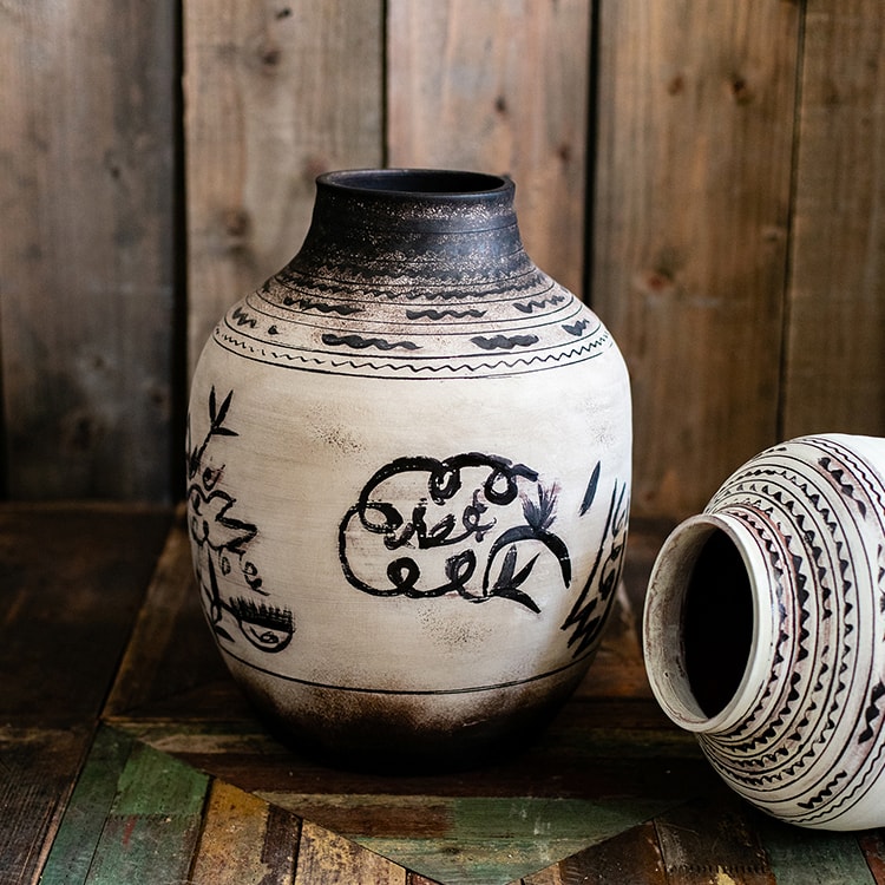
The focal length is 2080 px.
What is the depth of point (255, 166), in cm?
159.7
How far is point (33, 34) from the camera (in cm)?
157.5
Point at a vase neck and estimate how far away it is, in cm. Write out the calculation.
Pixel: (413, 225)
Edge pixels: (309, 230), (517, 225)
Size in the image = sqrt((517 - 309)^2 + (230 - 225)^2) = 208 px
Physical size: about 12.3 cm
Depth = focal length * physical size / size in the image = 2080 * 12.3 / 208 = 123.0 cm
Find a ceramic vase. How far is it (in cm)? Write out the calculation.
Pixel: (410, 477)
Edge pixels: (400, 765), (414, 170)
Size in the image = sqrt((414 - 400)^2 + (765 - 170)^2) = 595 px
Physical size: about 34.9 cm
Depth = focal length * physical size / size in the image = 2080 * 34.9 / 595 = 122.0 cm
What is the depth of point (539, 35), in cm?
156.1
